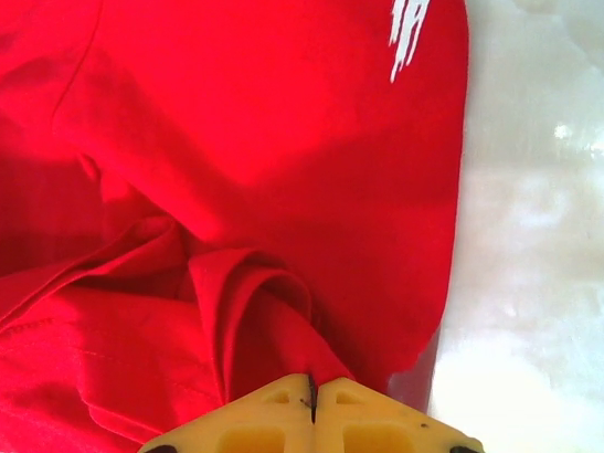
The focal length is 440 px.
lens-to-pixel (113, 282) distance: 6.1 inches
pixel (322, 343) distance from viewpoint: 4.6 inches
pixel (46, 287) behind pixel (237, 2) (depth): 0.8 inches
